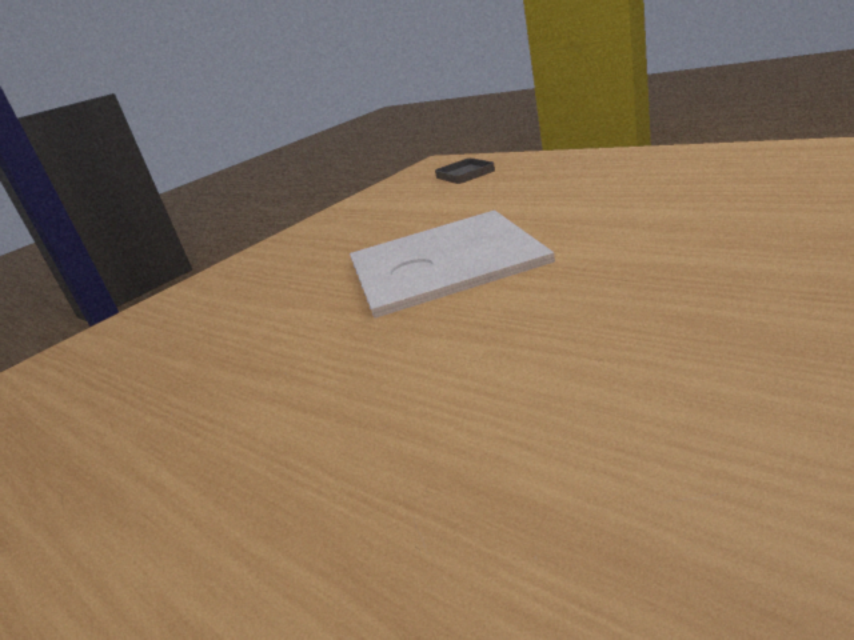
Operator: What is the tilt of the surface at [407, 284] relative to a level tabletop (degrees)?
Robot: approximately 3 degrees
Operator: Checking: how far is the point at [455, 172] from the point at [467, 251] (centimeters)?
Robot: approximately 31.0 cm
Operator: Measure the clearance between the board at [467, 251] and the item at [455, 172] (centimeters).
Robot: approximately 16.1 cm
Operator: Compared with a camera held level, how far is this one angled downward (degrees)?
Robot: approximately 27 degrees
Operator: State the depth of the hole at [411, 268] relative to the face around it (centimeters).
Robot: approximately 0.3 cm
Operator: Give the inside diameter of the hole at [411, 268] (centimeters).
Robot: approximately 3.8 cm
